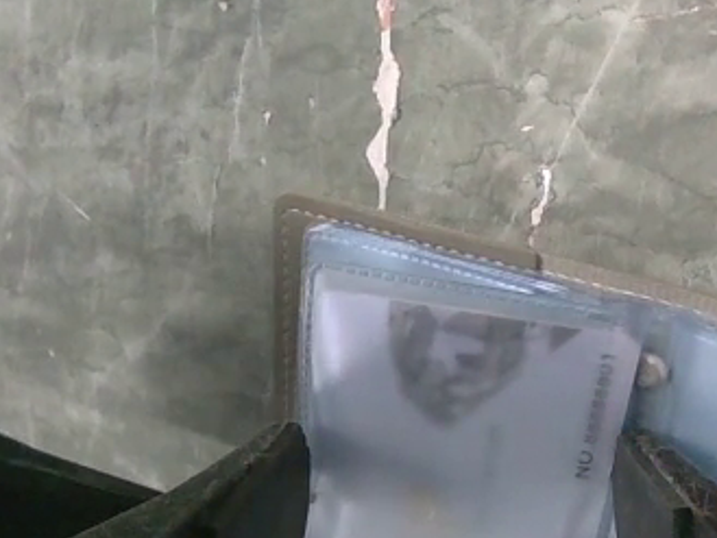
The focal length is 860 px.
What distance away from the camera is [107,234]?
23.8 cm

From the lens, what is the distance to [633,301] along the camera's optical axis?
14.1 centimetres

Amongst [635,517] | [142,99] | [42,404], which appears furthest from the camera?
[42,404]

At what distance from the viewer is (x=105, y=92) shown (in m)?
0.226

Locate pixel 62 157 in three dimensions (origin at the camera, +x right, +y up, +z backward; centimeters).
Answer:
(-7.7, 2.9, -24.4)

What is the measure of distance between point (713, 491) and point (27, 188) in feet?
0.700

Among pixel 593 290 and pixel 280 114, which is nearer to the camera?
pixel 593 290

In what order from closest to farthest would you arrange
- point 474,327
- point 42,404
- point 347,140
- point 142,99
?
point 474,327 → point 347,140 → point 142,99 → point 42,404

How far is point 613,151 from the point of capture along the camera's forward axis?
0.459ft

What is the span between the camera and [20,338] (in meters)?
0.280

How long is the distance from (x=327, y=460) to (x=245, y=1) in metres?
0.098

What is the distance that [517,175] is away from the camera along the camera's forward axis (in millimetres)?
153

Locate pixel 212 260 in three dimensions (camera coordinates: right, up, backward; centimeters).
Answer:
(-3.4, 0.2, -21.3)

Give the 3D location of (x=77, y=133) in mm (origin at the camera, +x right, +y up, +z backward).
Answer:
(-71, 34, -237)

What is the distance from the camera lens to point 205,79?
7.90 inches

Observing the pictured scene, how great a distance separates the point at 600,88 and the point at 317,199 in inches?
2.71

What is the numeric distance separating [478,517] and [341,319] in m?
0.043

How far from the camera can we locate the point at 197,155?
20.8 centimetres

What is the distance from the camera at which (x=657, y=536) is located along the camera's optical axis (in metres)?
0.103

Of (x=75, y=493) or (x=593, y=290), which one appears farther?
(x=75, y=493)

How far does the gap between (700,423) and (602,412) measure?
0.053 feet

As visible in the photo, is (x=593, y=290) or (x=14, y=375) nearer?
(x=593, y=290)

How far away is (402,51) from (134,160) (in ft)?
0.288
